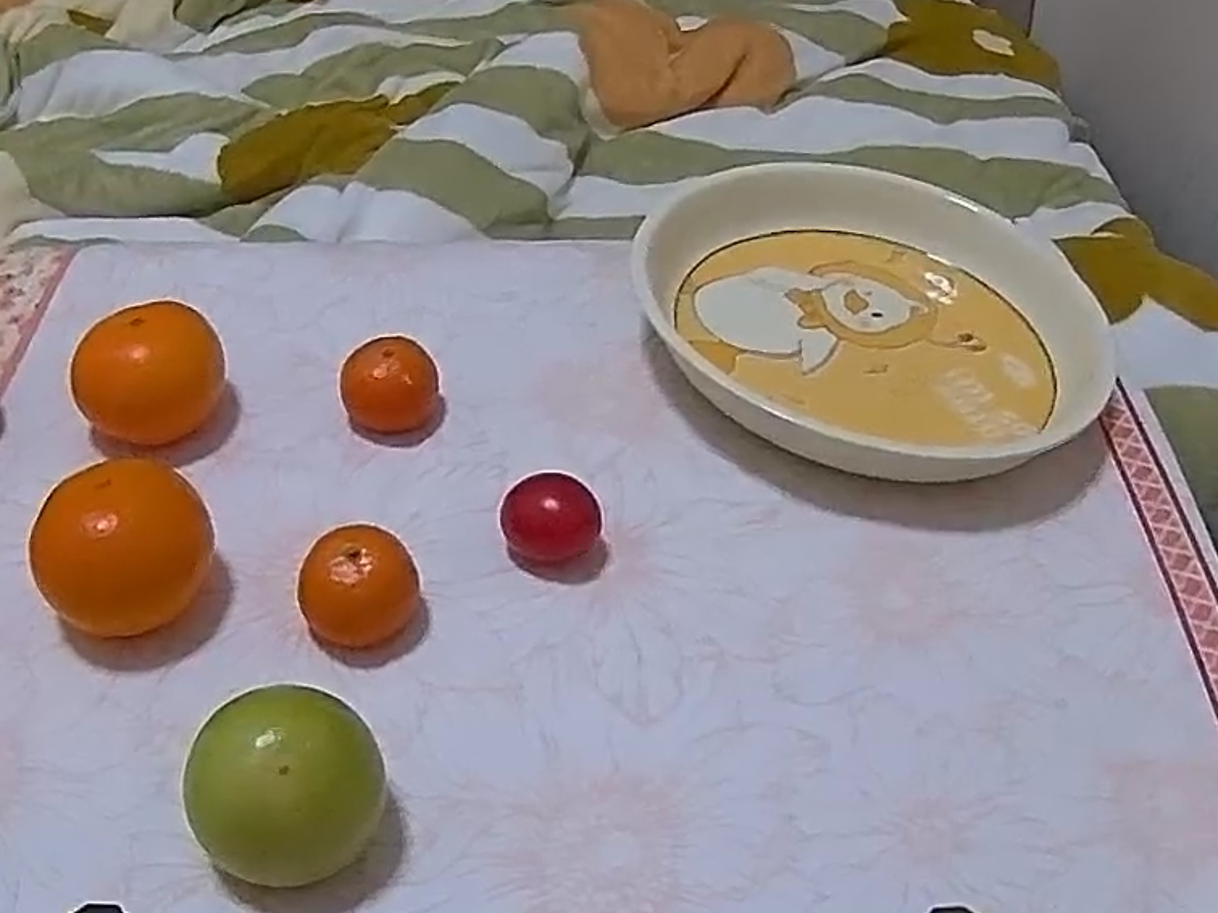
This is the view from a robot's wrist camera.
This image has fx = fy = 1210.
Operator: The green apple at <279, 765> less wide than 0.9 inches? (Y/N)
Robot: N
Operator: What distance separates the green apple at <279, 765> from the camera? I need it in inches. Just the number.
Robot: 11.6
